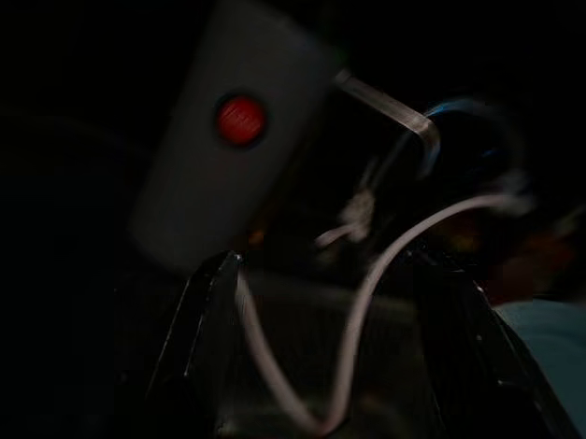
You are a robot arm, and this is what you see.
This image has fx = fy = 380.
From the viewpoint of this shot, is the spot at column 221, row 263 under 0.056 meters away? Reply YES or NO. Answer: NO
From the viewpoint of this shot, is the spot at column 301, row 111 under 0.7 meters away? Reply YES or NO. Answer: YES
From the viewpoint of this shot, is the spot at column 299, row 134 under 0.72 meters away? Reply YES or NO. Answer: YES
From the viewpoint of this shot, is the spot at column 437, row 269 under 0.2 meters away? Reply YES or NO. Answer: YES
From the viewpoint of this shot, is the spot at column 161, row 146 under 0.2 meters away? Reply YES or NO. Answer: NO
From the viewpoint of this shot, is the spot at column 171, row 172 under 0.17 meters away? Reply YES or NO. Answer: NO
